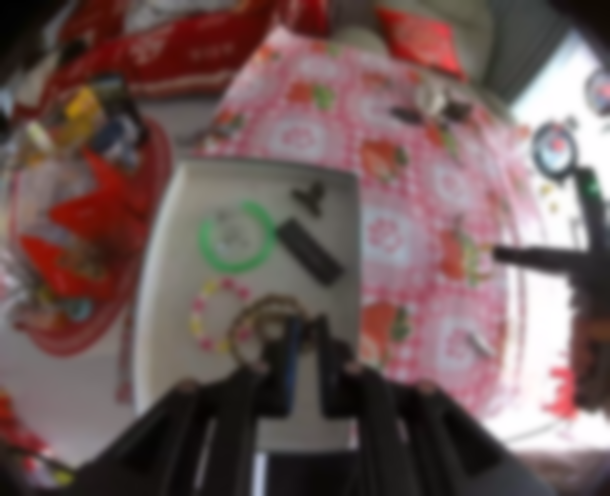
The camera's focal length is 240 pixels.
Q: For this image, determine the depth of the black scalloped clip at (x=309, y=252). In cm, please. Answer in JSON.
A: {"result_cm": 24.3}
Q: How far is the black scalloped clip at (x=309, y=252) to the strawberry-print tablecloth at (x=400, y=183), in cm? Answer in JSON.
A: {"result_cm": 17.2}
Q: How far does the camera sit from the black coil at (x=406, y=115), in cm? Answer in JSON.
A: {"result_cm": 34.1}
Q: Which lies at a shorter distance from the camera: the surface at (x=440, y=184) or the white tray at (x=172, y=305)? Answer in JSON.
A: {"result": "white tray at (x=172, y=305)"}
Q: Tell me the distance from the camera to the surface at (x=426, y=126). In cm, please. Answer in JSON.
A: {"result_cm": 35.7}
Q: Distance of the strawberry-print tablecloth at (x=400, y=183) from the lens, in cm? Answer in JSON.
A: {"result_cm": 29.9}
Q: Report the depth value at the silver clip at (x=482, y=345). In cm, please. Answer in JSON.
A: {"result_cm": 24.9}
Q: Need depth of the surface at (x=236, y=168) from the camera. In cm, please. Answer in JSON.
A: {"result_cm": 24.5}
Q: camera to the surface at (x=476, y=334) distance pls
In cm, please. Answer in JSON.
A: {"result_cm": 25.6}
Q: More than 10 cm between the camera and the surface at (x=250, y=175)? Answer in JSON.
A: {"result": true}
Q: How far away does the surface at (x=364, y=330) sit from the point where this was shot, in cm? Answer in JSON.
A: {"result_cm": 23.8}
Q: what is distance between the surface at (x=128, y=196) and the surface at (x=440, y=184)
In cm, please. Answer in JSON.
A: {"result_cm": 56.5}
